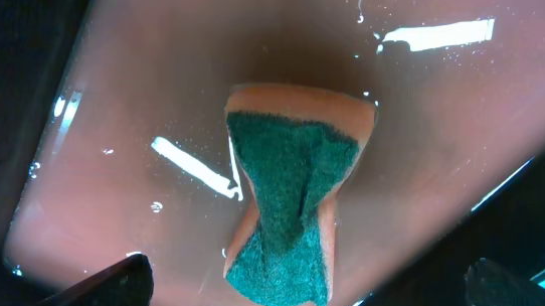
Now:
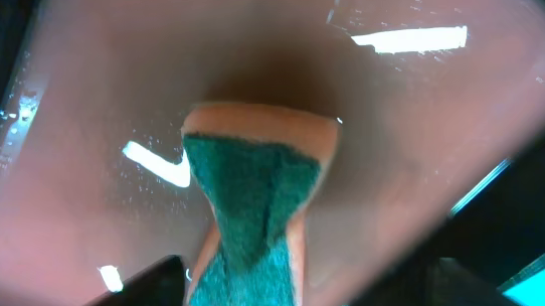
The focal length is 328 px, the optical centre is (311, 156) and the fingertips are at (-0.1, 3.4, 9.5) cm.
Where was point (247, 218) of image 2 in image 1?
[286, 195]
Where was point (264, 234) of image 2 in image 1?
[300, 212]
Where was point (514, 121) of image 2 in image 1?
out of view
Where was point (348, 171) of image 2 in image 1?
[381, 157]
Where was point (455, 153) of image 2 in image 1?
[489, 140]
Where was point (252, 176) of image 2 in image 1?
[293, 153]
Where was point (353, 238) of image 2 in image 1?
[382, 223]
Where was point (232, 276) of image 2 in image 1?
[269, 252]
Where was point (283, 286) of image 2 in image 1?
[315, 265]
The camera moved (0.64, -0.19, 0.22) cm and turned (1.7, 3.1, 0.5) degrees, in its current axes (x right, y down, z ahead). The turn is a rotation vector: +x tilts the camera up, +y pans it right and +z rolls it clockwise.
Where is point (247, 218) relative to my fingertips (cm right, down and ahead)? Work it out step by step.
In image 1: (286, 195)
Lens distortion: small
Corrected for the turn = (286, 195) rotated by (-1.7, -3.1, -0.5) degrees = (268, 205)
Shift in x = 268 - 247 = 21 px
Pixels from centre = 268 - 311 = -43 px
Depth = (focal length * move right - pixels from centre * move ahead) / shift = (328 * 0.64 - (-43) * 0.22) / 21 = (209.92 - (-9.46)) / 21 = 219.38 / 21 = 10.4 cm
Right of the camera = (x - centre x) * depth / focal length = (247 - 311) * 10.4 / 328 = -2.0 cm
Down from the camera = (y - centre y) * depth / focal length = (218 - 156) * 10.4 / 328 = 2.0 cm
From the fingertips = (right, down, depth) - fingertips = (-2.0, 2.0, 10.4) - (-0.1, 3.4, 9.5) = (-1.9, -1.4, 0.9) cm
Between the fingers? maybe
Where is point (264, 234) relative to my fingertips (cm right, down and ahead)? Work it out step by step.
In image 1: (300, 212)
Lens distortion: small
Corrected for the turn = (300, 212) rotated by (-1.7, -3.1, -0.5) degrees = (283, 222)
Shift in x = 283 - 264 = 19 px
Pixels from centre = 283 - 311 = -28 px
Depth = (focal length * move right - pixels from centre * move ahead) / shift = (328 * 0.64 - (-28) * 0.22) / 19 = (209.92 - (-6.16)) / 19 = 216.08 / 19 = 11.4 cm
Right of the camera = (x - centre x) * depth / focal length = (264 - 311) * 11.4 / 328 = -1.6 cm
Down from the camera = (y - centre y) * depth / focal length = (234 - 156) * 11.4 / 328 = 2.7 cm
From the fingertips = (right, down, depth) - fingertips = (-1.6, 2.7, 11.4) - (-0.1, 3.4, 9.5) = (-1.5, -0.7, 1.9) cm
Between the fingers? no
